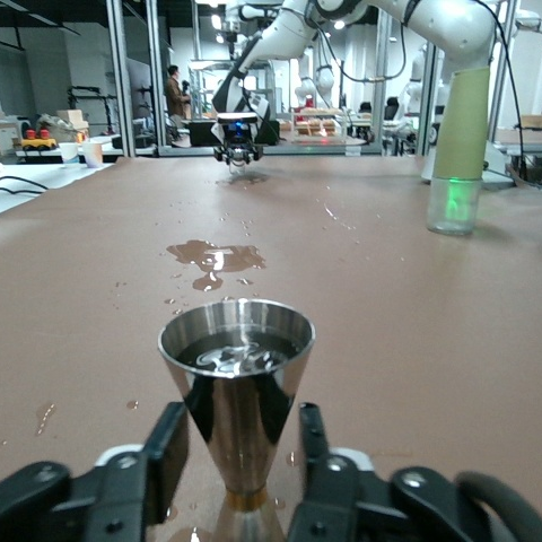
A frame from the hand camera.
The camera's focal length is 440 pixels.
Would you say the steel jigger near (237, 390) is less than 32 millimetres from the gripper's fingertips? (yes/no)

no

